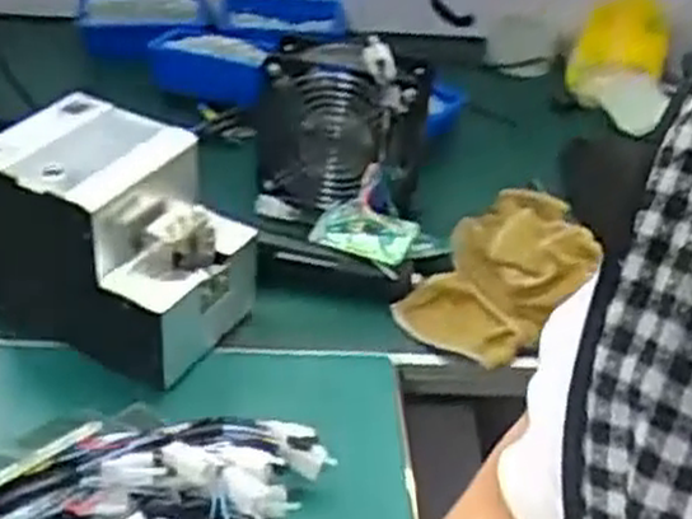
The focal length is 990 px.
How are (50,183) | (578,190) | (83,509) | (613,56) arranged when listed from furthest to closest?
1. (613,56)
2. (578,190)
3. (50,183)
4. (83,509)

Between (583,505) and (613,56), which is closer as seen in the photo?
(583,505)

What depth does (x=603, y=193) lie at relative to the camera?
1.02m

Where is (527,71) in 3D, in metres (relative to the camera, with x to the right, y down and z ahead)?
(0.218, -0.225, 1.196)

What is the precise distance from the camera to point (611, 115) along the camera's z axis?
3.692ft

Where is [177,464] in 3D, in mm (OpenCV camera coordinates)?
(-101, 123, 591)

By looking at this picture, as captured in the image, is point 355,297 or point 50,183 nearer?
point 50,183

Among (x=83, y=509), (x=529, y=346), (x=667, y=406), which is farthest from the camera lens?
(x=529, y=346)

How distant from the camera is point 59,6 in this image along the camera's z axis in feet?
4.11

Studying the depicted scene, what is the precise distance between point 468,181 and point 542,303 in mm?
250

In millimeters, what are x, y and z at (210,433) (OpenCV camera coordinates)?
(-89, 114, 646)

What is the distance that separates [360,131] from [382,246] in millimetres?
124

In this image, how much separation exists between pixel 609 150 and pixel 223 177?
0.40 m

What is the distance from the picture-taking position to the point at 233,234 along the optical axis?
0.77 meters

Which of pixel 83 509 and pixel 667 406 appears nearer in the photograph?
pixel 667 406

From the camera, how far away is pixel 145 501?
23.15 inches

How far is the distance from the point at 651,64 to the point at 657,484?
0.98 meters

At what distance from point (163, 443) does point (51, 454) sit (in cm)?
6.8

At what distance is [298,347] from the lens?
787 mm

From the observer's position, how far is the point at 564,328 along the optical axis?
1.229 feet

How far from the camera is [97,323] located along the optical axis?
721 millimetres

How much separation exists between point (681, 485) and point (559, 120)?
892mm

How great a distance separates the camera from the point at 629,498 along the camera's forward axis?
27.5 cm
